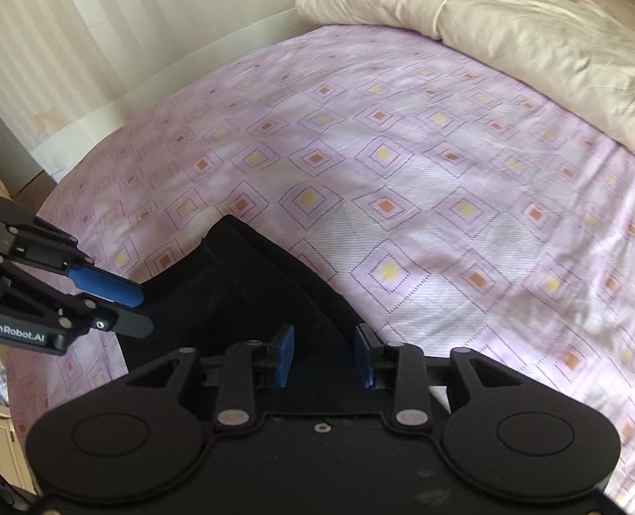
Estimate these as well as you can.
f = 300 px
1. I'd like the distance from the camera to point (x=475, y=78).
About 29.9 centimetres.
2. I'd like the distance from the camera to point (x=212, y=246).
About 23.7 centimetres.
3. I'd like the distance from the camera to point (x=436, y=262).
About 19.5 centimetres.
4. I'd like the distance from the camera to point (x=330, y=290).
About 19.5 centimetres.
